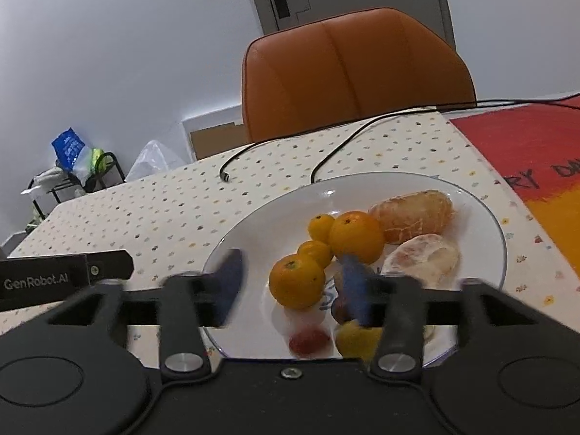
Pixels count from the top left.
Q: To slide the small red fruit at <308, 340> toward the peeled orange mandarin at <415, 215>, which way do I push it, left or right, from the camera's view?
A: right
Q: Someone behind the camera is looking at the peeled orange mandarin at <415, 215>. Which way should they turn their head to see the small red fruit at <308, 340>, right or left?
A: left
